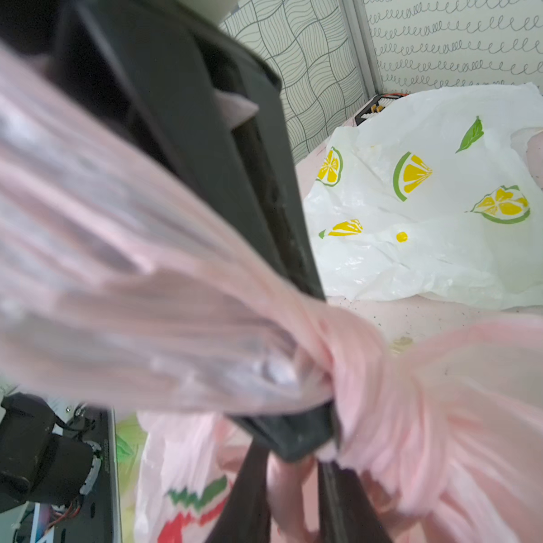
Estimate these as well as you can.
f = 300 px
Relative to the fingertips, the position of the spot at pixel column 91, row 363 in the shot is higher.
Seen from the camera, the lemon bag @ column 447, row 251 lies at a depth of 27.9 cm.
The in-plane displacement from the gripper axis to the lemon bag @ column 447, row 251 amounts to 14.2 cm right and 2.6 cm down.
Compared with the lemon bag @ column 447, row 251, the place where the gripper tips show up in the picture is lower.
